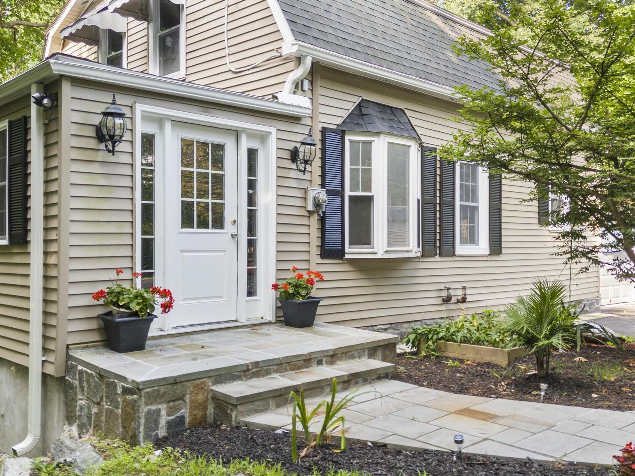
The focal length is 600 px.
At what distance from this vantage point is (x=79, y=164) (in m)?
4.61

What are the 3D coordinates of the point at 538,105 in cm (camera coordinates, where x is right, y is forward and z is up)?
(250, 685, 150)

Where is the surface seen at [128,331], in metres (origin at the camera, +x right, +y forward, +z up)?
(-1.45, 4.52, -0.72)

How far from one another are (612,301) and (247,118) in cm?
931

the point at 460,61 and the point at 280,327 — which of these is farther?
the point at 460,61

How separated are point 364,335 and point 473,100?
98.7 inches

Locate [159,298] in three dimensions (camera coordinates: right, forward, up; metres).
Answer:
(-1.38, 5.17, -0.53)

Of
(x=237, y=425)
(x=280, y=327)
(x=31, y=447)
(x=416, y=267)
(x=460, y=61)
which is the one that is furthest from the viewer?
(x=460, y=61)

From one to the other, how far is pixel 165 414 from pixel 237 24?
5.09m

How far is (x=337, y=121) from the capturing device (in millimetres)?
6826

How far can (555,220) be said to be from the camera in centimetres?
671

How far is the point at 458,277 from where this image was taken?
8.41 meters

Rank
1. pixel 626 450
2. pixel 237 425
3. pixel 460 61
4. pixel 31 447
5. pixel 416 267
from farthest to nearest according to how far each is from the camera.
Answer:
1. pixel 460 61
2. pixel 416 267
3. pixel 31 447
4. pixel 237 425
5. pixel 626 450

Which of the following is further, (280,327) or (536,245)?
(536,245)

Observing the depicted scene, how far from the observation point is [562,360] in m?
6.07

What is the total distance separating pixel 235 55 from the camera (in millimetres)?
7315

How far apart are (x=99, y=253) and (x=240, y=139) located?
1808 millimetres

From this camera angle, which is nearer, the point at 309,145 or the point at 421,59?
the point at 309,145

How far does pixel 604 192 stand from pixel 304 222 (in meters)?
2.92

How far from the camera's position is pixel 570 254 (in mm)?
7232

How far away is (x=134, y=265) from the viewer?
4.96 meters

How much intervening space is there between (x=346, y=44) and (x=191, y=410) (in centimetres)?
475

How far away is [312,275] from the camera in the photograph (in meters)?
6.14
